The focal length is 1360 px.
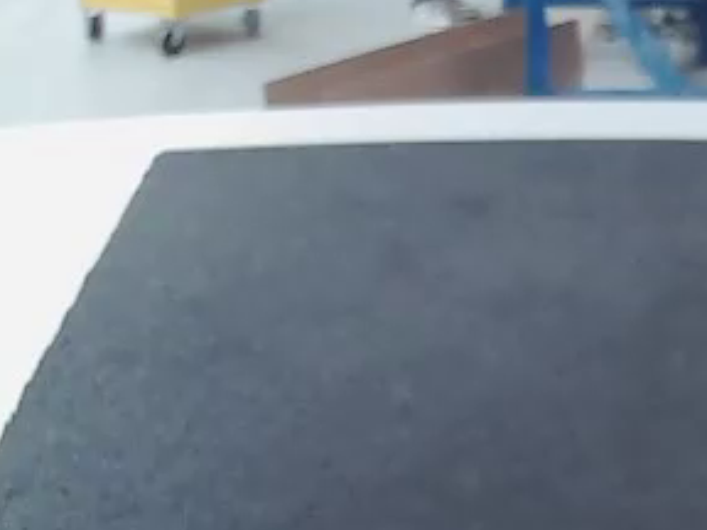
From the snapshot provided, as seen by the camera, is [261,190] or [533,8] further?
[533,8]

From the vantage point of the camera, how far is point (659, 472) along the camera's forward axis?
52.6cm

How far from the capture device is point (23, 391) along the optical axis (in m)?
0.624

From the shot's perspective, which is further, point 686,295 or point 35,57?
point 35,57

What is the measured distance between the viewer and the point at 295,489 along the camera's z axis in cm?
52.8

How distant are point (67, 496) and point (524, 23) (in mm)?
2732

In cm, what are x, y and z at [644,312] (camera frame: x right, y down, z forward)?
(14.6, 2.3, 67.2)

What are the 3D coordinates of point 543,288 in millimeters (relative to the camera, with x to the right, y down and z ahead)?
(99, 12, 703)

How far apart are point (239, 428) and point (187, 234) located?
0.814 feet

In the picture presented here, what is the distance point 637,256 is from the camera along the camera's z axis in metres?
0.742

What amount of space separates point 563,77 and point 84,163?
2396 mm

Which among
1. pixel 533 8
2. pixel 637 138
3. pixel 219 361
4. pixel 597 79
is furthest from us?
pixel 597 79

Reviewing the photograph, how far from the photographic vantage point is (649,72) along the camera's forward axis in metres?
3.385

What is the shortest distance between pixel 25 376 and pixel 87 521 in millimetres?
145

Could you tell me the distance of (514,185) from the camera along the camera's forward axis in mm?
866

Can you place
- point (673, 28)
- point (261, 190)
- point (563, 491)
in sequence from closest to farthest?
point (563, 491)
point (261, 190)
point (673, 28)

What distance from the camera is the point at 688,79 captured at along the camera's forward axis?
12.040 ft

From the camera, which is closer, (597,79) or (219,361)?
(219,361)

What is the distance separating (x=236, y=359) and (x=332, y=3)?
177.59 inches

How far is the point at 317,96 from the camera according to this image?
281.3cm

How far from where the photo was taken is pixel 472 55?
9.921ft

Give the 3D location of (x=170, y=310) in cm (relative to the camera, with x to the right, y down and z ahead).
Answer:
(-9.6, 2.2, 70.1)

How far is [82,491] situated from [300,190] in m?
0.372
